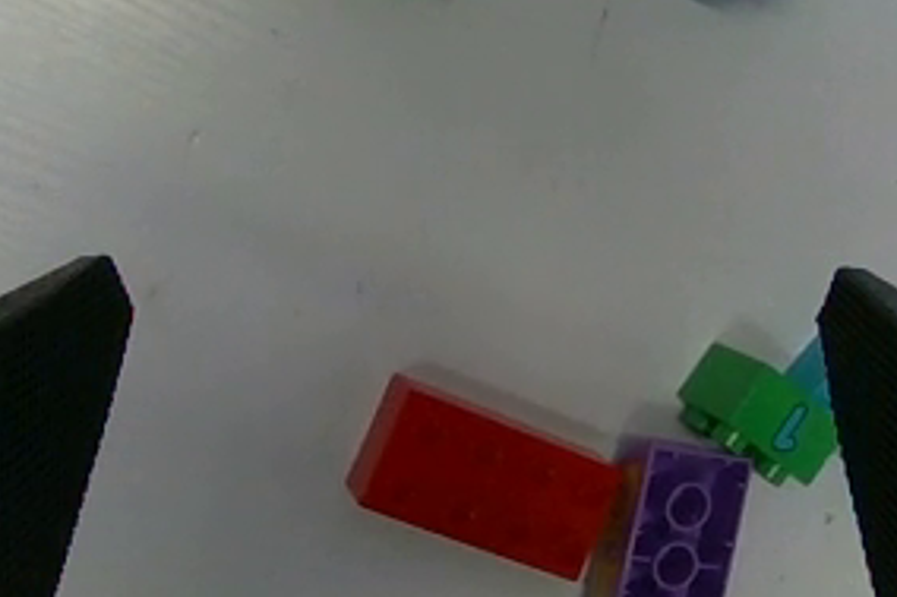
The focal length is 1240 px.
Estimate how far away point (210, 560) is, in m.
0.306
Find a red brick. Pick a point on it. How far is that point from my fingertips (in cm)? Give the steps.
Where the fingertips would meet: at (467, 284), depth: about 14.9 cm
Red brick: at (481, 478), depth: about 31.0 cm
Ahead = object depth - fingertip depth = 31.0 - 14.9 = 16.1 cm
Right of the fingertips: about -0.3 cm
Down from the fingertips: about 6.8 cm
Distance = sqrt(ahead^2 + right^2 + down^2) = sqrt(16.1^2 + (-0.3)^2 + 6.8^2) = 17.5 cm
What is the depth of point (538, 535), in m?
0.316
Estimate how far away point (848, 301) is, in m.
0.142
